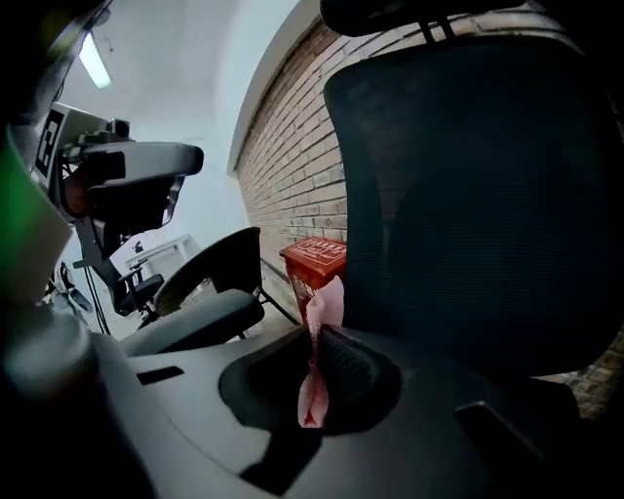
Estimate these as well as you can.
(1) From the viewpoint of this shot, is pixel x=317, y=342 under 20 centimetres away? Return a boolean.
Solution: True
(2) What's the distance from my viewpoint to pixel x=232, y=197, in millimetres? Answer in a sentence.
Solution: Pixel x=232, y=197 lies at roughly 1968 millimetres from the camera.
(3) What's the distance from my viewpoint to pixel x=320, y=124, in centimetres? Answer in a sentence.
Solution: Pixel x=320, y=124 sits 46.2 centimetres from the camera.
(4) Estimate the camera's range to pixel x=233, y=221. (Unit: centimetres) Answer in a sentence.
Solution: The distance between the lens and pixel x=233, y=221 is 205.1 centimetres.
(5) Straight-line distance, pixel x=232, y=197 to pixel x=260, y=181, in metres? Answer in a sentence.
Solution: distance from pixel x=232, y=197 to pixel x=260, y=181 is roughly 1.141 metres
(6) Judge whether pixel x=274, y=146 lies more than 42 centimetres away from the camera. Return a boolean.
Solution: True
